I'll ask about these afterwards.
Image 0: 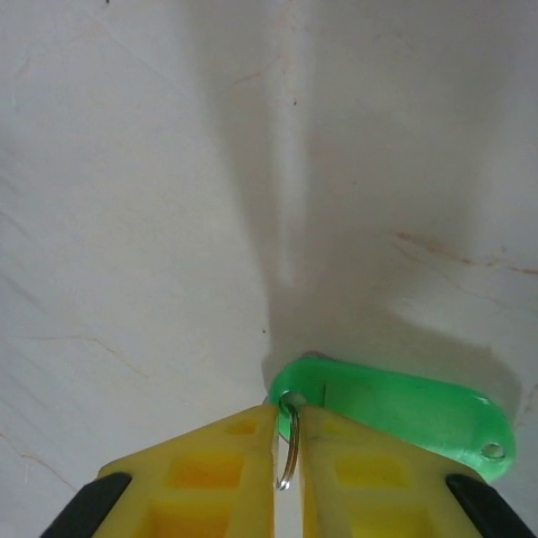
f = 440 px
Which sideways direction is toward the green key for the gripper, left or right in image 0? right
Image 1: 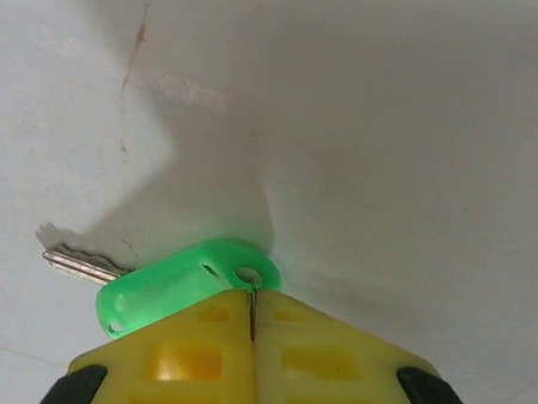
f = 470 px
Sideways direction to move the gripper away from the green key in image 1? right
